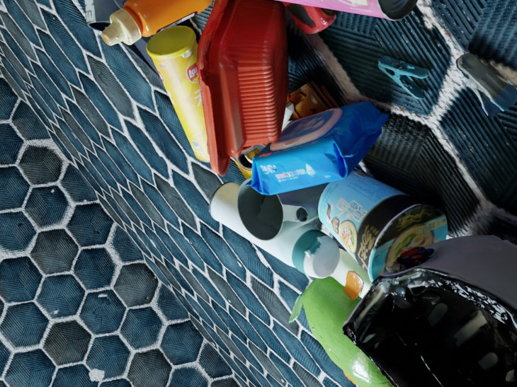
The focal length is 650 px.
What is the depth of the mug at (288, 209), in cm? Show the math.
Edge pixels: (238, 209), (318, 213)
True span parallel to the image plane: about 10.4 cm
Span in pixels = sqrt((318 - 238)^2 + (213 - 209)^2) = 80 px
Depth = focal length * true span / span in pixels = 650 * 10.4 / 80 = 84.5 cm
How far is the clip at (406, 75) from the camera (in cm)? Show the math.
Edge pixels: (378, 59), (428, 76)
True span parallel to the image plane: about 4.9 cm
Span in pixels = sqrt((428 - 378)^2 + (76 - 59)^2) = 53 px
Depth = focal length * true span / span in pixels = 650 * 4.9 / 53 = 60.1 cm
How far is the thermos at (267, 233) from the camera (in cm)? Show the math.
Edge pixels: (217, 189), (338, 262)
True span parallel to the image plane: about 20.6 cm
Span in pixels = sqrt((338 - 217)^2 + (262 - 189)^2) = 141 px
Depth = focal length * true span / span in pixels = 650 * 20.6 / 141 = 95.0 cm
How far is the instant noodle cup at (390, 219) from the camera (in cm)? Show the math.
Edge pixels: (319, 200), (446, 237)
True span parallel to the image plane: about 15.1 cm
Span in pixels = sqrt((446 - 319)^2 + (237 - 200)^2) = 132 px
Depth = focal length * true span / span in pixels = 650 * 15.1 / 132 = 74.4 cm
